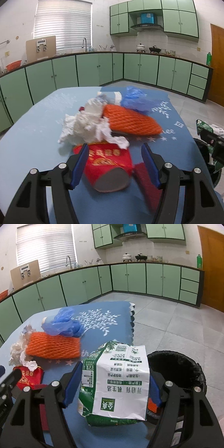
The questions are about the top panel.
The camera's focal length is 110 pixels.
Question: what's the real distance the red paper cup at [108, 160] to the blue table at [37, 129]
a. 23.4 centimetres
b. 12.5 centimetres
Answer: a.

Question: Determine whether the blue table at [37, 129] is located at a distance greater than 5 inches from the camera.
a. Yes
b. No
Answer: a.

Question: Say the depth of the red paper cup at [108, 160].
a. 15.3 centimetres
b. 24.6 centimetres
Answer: a.

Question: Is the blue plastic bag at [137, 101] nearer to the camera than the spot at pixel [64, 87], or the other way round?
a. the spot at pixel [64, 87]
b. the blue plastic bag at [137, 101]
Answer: b.

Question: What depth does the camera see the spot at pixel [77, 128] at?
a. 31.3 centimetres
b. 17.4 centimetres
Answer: b.

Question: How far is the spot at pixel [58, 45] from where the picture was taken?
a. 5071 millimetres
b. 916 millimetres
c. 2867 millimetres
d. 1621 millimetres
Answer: d.

